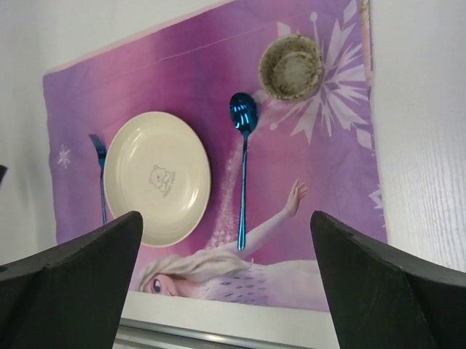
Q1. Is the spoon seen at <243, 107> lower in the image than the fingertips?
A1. No.

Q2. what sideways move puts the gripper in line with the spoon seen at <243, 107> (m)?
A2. Something like 0.018 m to the right.

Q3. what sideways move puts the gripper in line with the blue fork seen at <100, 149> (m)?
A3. Something like 0.227 m to the left.

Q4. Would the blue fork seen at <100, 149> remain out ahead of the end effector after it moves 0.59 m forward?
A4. no

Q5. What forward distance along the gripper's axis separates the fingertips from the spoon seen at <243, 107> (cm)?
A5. Roughly 21.4 cm ahead of the tips.

